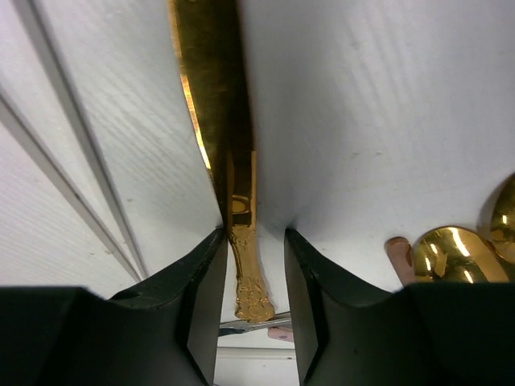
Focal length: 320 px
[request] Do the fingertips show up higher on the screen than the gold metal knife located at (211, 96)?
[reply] Nope.
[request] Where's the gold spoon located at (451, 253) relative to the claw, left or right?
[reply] Right.
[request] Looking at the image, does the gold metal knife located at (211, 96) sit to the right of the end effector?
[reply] Nope.
